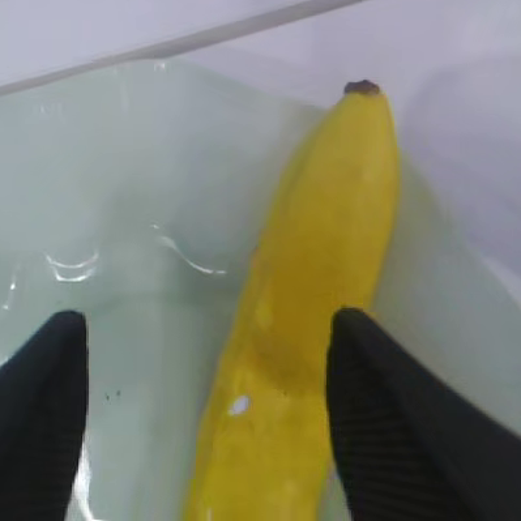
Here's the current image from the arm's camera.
[request] Side offset from my fingertips to the pale green plate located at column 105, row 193 (cm)? Format: JSON Use signs: + is right.
[reply] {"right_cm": -3}
[request] In the tool frame, what is the left/right and up/down move toward the banana (cm)? Format: JSON Count right and up as positive.
[reply] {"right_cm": 2, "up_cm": -6}
[request] Looking down the gripper's axis, how far ahead of the tips is the banana (cm)? Format: JSON
[reply] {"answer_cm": 4}
[request] Quick check: fingertips to the pale green plate, along the approach axis, how far (cm)? Format: JSON
[reply] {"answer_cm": 10}
